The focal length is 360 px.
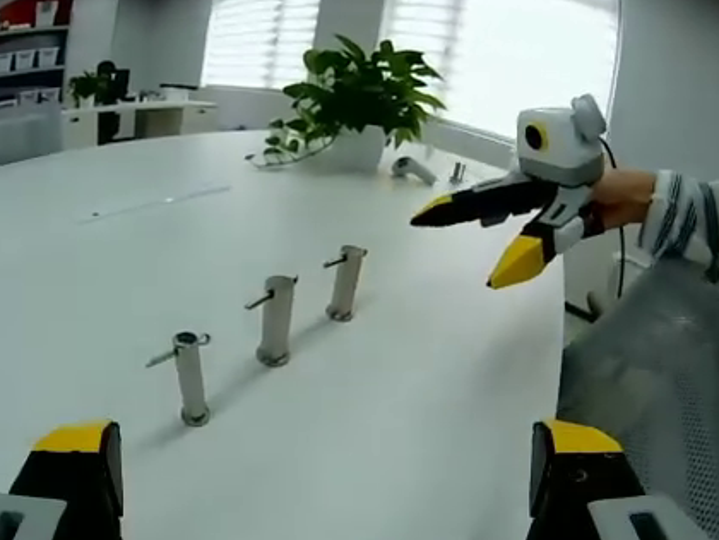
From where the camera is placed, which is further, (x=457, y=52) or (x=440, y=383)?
(x=457, y=52)

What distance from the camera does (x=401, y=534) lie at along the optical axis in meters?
0.156

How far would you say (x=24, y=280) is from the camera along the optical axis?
252 millimetres

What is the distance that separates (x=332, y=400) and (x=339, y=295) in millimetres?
102

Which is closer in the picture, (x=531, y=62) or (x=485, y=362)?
(x=485, y=362)

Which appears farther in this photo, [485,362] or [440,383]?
[485,362]

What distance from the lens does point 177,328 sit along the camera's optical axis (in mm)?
263

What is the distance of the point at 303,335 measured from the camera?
0.968 ft

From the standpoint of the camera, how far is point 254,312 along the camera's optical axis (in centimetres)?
30.6

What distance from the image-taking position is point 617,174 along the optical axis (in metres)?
0.266

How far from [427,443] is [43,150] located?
3.781 ft

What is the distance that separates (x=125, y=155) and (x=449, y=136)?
6.864ft

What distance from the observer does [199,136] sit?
1.096 m

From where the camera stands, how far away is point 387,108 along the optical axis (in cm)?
83.9

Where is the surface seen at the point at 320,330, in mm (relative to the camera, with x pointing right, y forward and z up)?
(-32, 305, -51)

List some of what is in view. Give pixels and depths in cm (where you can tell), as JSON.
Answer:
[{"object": "potted plant", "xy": [351, 93], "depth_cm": 82.2}, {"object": "striped sleeve", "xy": [707, 220]}]

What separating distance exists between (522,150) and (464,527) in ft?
1.008

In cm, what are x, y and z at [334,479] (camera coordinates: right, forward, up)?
(-1.1, 18.2, -11.9)
